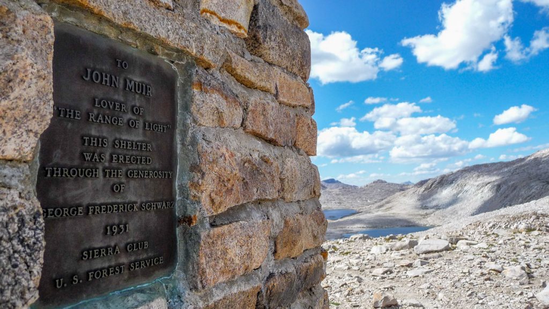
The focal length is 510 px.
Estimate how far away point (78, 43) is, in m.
1.129
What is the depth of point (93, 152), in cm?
114.4
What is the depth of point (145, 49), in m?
1.290
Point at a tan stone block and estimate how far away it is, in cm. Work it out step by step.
Location: (232, 177)
Opposite edges: (193, 178), (279, 177)
Size in the image = √((279 − 193)² + (178 − 177)²) = 86 px
Real size ≈ 24.7 cm
Distance from the camera = focal length × real size / size in the image = 510 × 24.7 / 86 = 146.5 cm
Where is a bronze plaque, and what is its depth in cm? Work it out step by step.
Location: (106, 168)
Opposite edges: (102, 293), (111, 41)
Size in the image = √((111 − 102)² + (293 − 41)²) = 252 px
Real size ≈ 58.3 cm
Distance from the camera = focal length × real size / size in the image = 510 × 58.3 / 252 = 118.0 cm
